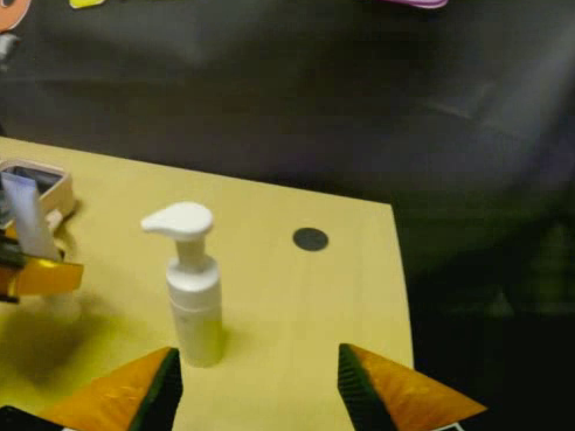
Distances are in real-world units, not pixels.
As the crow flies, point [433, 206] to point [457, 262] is 18.6 cm.
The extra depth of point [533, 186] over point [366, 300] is 18.8 cm.
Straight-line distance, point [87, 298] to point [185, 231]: 28.1 cm.
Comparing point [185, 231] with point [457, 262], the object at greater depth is point [457, 262].
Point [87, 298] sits 43.3 cm from the camera.
